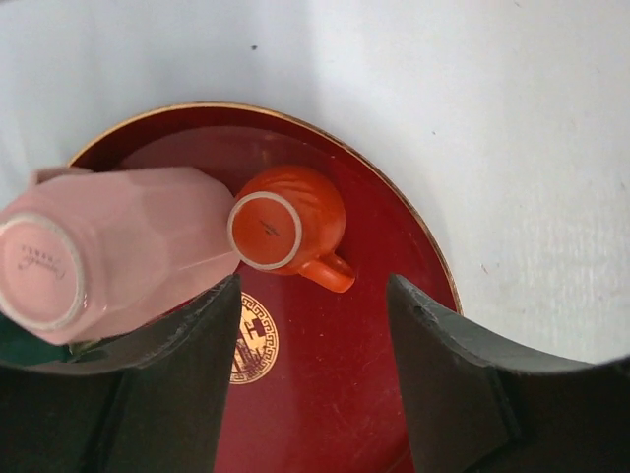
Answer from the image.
**Left or right: which direction should I push the pink mug at x=108, y=251 to widen its gap from the photo's centre line? Return JSON.**
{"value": "left"}

**If a robot sorting these two by position mixed up its rule and ordered them left-to-right instead of right-to-left, which comes first, the pink mug at x=108, y=251 or the small orange mug at x=287, y=229? Return JSON.**
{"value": "the pink mug"}

